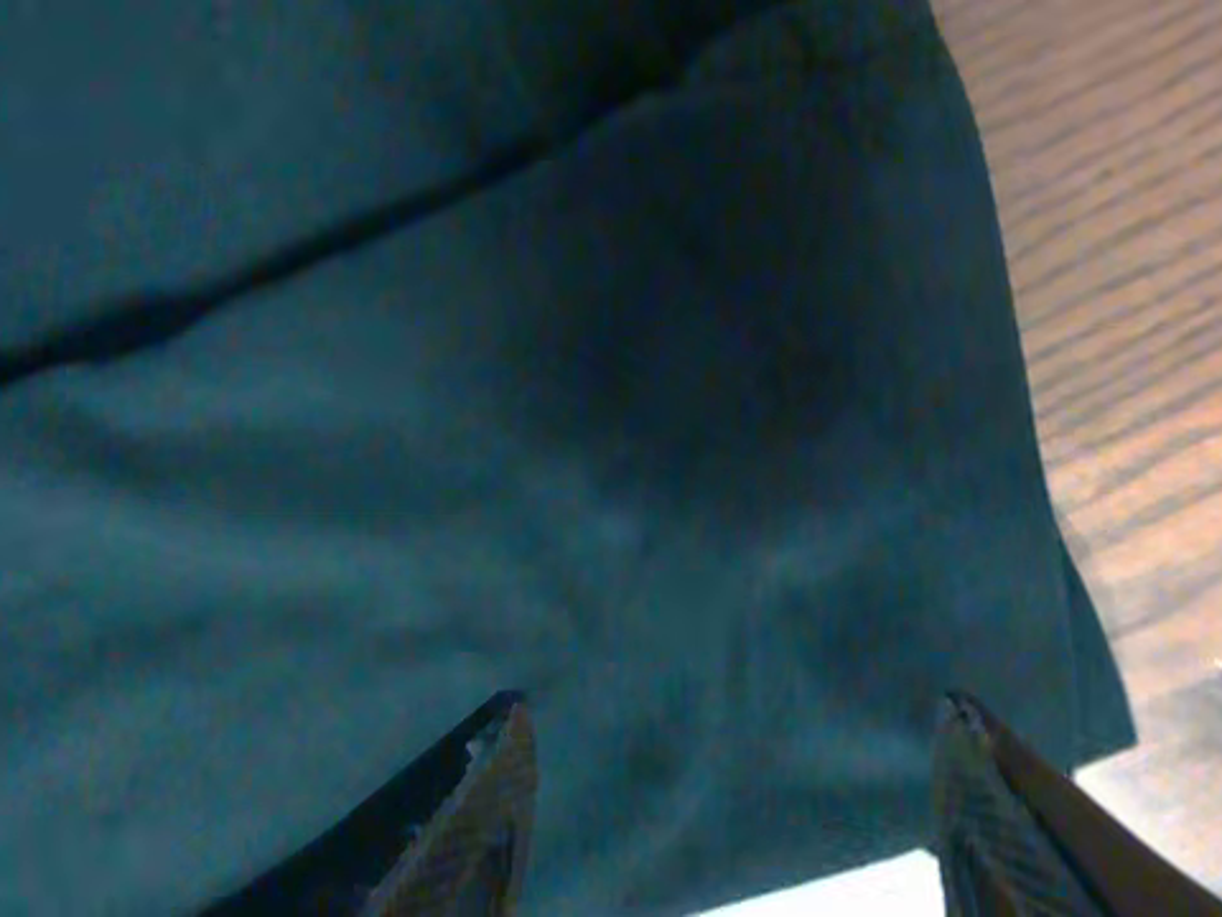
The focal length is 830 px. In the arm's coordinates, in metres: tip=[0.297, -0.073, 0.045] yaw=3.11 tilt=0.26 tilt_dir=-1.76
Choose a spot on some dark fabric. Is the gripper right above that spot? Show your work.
Dark fabric: pixel (477, 385)
Spot straight below the gripper: (721, 600)
Offset right in the image ≈ -0.042 m
Offset up in the image ≈ 0.038 m
Image right, in the arm's axes = (cos(yaw), sin(yaw)) = (cos(3.11), sin(3.11)) = (-1.000, 0.032)
Image up, in the arm's axes = (-sin(yaw), cos(yaw)) = (-0.032, -1.000)
Move = offset right × image right + offset up × image up = -0.042 × (-1.000, 0.032) + 0.038 × (-0.032, -1.000) = (0.041, -0.039) m
New position = tip + move = (0.297, -0.073) + (0.041, -0.039) = (0.338, -0.112) m
Length of the move = √(0.041² + (-0.039)²) = 0.057 m
Lined up (within 0.02 m)? 0.057 ≥ 0.02, so no
